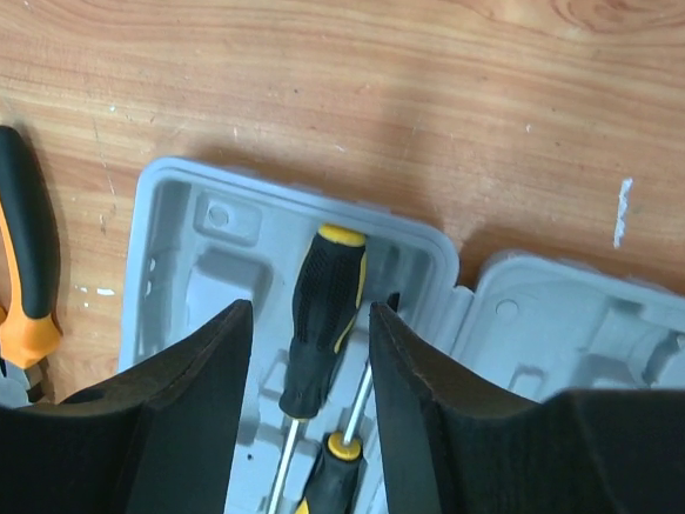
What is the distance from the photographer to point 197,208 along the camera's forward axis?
18.1 cm

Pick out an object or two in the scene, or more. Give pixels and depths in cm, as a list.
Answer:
- screwdriver (323,315): 16.8 cm
- open grey case (174,209): 17.5 cm

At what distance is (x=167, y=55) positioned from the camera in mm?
171

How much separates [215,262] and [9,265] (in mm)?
89

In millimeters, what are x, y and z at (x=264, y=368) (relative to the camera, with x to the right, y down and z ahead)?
(-35, 50, 203)

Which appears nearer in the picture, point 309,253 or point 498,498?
point 498,498

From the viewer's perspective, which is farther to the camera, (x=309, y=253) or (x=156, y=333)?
(x=156, y=333)

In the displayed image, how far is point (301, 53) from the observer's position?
16.6 centimetres

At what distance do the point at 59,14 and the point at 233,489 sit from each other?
217 millimetres

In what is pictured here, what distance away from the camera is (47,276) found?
197 millimetres

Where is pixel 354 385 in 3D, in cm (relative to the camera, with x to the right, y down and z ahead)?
(0.5, 5.2, 18.7)

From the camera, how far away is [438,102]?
16.6cm

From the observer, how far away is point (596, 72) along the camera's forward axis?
157 mm

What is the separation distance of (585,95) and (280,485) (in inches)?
7.96

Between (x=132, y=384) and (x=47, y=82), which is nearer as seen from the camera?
(x=132, y=384)

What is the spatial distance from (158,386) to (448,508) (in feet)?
0.168

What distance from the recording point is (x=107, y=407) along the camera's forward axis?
6.5 cm

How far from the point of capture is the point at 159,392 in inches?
3.01
